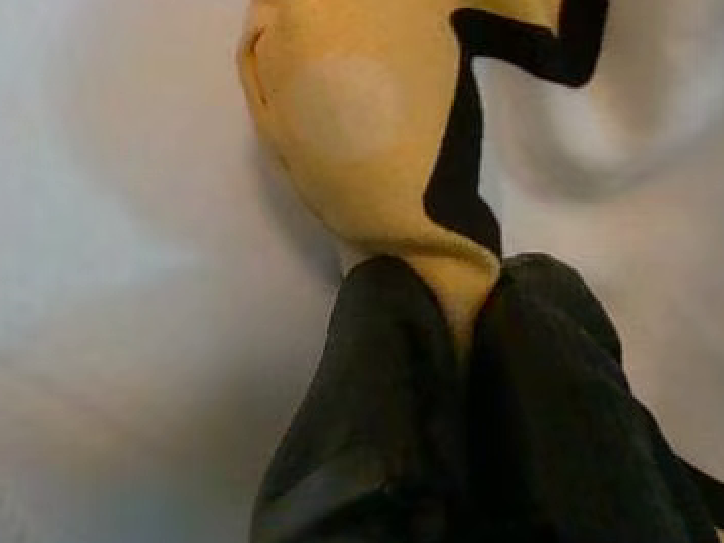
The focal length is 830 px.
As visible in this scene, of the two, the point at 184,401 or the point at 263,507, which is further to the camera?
the point at 184,401

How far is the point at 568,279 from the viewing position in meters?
0.083

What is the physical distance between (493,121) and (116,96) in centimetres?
4.8

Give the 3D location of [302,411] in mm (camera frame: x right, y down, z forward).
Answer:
(-5, 12, 73)

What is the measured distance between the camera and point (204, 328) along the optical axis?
0.107m

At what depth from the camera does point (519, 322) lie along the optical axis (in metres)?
0.076

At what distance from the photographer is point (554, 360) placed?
0.072 metres

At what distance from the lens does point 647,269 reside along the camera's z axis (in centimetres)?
10.7

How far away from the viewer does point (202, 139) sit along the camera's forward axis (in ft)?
0.344

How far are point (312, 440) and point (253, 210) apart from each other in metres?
0.045

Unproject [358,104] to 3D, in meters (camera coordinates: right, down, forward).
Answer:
(0.000, -0.017, 0.084)

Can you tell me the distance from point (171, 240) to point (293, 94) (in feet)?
0.094

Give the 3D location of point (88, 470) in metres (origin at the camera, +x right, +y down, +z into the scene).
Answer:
(-0.035, 0.025, 0.107)

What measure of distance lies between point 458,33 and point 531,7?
0.010 meters

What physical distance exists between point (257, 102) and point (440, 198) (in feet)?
0.087

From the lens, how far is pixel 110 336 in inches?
4.14

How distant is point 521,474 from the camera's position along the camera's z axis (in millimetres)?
65

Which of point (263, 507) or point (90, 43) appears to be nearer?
point (263, 507)

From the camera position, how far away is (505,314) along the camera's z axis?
0.078 m

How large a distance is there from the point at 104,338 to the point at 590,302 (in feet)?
0.196
